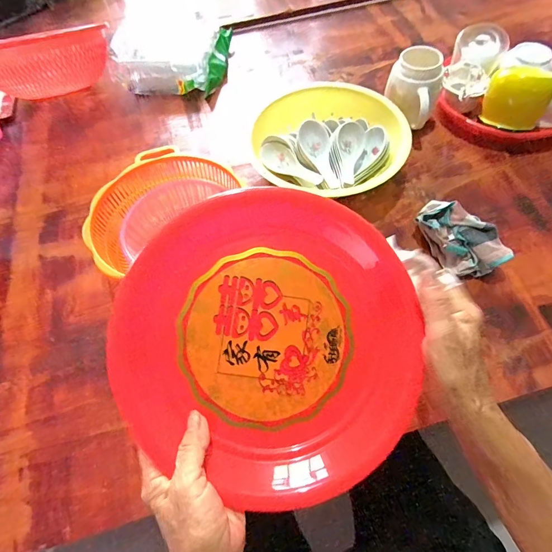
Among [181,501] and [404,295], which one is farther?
[404,295]

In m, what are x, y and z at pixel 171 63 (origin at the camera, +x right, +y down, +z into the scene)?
(-0.202, -0.412, 0.705)

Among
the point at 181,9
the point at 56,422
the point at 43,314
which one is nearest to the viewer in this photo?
the point at 56,422

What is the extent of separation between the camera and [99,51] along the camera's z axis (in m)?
0.721

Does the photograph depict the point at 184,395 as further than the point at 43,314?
No

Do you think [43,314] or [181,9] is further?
[181,9]

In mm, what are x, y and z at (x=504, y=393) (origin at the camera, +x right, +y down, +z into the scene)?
(269, 139, 428)

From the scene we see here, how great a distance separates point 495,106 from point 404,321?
0.498m

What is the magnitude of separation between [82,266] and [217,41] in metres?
0.568

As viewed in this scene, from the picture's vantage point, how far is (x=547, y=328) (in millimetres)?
453

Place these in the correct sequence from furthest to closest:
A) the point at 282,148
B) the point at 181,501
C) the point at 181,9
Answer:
the point at 181,9
the point at 282,148
the point at 181,501

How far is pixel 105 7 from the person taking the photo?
1.038 m

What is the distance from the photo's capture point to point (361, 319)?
0.329 m

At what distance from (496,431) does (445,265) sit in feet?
0.897

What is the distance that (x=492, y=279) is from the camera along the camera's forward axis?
491 millimetres

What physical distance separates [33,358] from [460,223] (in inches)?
23.59

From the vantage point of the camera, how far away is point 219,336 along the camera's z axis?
32.2cm

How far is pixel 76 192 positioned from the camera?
0.625 m

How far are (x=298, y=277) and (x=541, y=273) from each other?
37.0cm

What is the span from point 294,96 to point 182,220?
421 millimetres

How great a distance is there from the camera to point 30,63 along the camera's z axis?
2.242 feet

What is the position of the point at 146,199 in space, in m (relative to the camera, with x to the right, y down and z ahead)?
(-0.195, -0.115, 0.549)

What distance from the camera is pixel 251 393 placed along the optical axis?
12.47 inches
